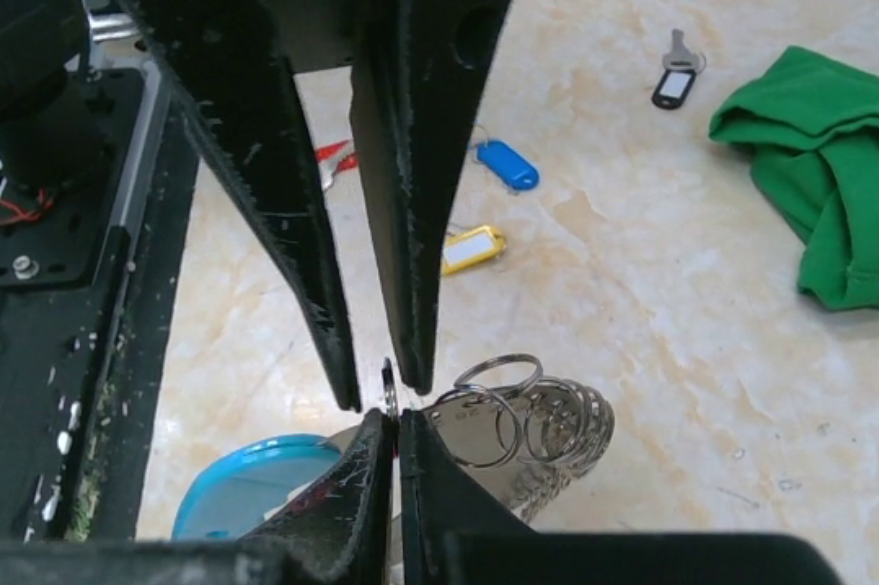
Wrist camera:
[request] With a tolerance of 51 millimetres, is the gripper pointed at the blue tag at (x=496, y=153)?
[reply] No
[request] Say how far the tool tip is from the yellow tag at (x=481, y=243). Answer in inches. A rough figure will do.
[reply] 9 inches
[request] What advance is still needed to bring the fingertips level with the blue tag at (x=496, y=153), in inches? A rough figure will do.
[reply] 11 inches
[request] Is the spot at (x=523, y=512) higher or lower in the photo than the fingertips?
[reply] Lower
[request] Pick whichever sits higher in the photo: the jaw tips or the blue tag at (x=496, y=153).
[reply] The blue tag at (x=496, y=153)
